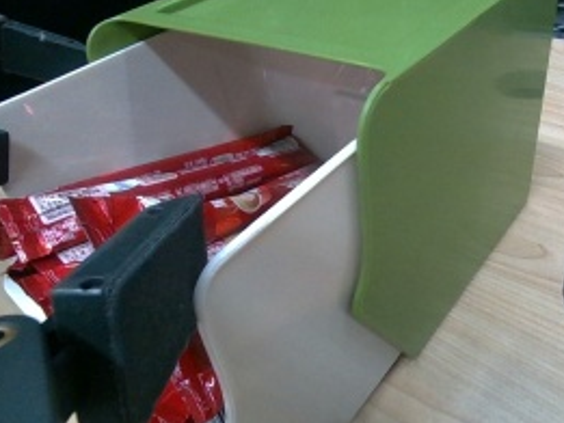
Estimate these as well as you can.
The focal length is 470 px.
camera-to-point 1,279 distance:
29.5 centimeters
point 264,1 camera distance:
19.3 centimeters
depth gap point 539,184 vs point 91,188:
5.9 centimeters
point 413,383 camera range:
18.6 centimeters
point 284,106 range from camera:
24.8 centimeters
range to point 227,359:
9.5 centimeters
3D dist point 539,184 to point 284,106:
15.3 centimeters
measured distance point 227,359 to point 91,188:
12.6 centimeters
